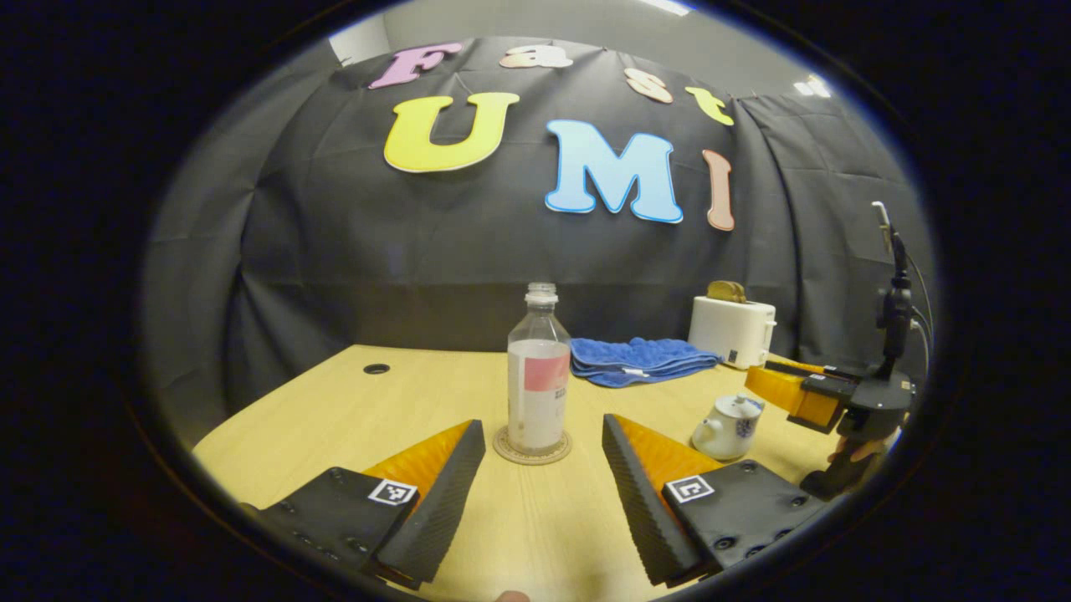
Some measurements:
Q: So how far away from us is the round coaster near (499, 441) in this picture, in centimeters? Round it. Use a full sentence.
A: Looking through the camera, the round coaster near (499, 441) is about 29 cm away.
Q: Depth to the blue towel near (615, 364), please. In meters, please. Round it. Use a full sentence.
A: From the lens, the blue towel near (615, 364) is about 0.50 m away.
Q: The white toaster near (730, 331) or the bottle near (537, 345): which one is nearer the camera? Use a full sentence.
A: Between the bottle near (537, 345) and the white toaster near (730, 331), the nearer to the camera turns out to be the bottle.
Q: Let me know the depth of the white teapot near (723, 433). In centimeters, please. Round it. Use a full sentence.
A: From the lens, the white teapot near (723, 433) is about 21 cm away.
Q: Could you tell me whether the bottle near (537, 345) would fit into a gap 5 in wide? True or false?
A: True
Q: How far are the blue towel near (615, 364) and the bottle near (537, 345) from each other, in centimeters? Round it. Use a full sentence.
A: The segment joining the blue towel near (615, 364) and the bottle near (537, 345) has a length of 32 cm.
